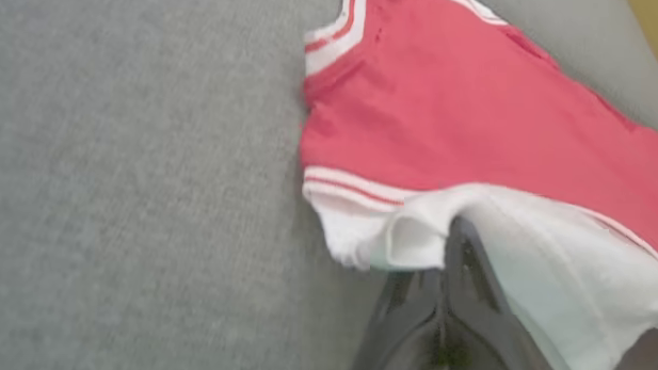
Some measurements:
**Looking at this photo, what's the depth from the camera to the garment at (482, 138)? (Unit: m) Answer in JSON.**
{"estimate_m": 0.25}

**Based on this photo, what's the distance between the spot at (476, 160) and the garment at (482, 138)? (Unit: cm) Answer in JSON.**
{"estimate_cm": 2}

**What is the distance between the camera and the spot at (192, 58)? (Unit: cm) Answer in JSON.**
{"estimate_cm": 22}

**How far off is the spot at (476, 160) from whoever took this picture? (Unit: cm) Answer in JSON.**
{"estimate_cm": 23}

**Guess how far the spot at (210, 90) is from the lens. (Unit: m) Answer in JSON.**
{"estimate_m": 0.21}

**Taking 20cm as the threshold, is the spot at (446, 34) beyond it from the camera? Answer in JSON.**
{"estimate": true}

